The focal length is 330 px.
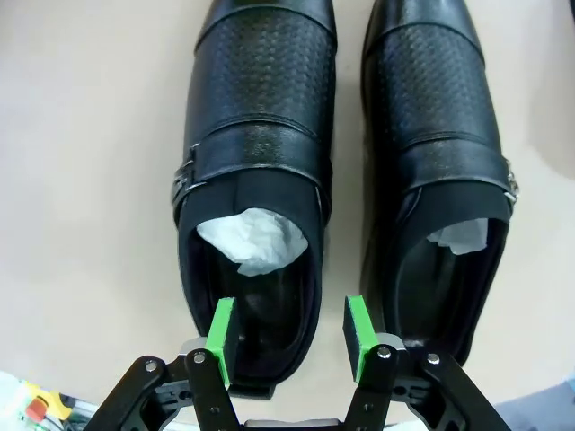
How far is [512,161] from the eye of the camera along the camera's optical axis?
21.6 cm

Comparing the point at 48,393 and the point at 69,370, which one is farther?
the point at 48,393

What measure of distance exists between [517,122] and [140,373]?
0.29m

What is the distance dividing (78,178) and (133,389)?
199 mm

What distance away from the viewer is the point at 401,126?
0.15m

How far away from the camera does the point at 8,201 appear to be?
0.22m

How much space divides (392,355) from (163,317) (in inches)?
8.35

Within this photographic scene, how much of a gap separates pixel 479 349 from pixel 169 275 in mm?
299

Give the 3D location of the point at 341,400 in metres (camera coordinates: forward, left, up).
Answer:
(0.283, -0.053, -0.175)

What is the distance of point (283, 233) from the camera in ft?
0.52

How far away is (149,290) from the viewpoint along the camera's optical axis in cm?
24.7

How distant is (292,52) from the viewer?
149 mm

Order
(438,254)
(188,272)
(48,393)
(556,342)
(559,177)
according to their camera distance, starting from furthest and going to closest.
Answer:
(48,393), (556,342), (559,177), (438,254), (188,272)

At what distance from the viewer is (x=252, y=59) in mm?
147

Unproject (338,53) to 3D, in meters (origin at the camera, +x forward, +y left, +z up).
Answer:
(0.196, -0.034, 0.113)

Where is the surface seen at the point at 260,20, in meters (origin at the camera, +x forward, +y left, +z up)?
(0.149, 0.015, 0.107)

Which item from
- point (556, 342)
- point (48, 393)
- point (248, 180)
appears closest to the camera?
point (248, 180)

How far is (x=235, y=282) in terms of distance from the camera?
0.566ft

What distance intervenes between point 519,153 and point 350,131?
0.481ft

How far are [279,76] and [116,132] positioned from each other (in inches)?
5.42

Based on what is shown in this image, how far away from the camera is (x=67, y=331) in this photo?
26.2 centimetres

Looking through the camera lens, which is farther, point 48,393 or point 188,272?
point 48,393

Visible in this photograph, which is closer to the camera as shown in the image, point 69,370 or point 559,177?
point 559,177
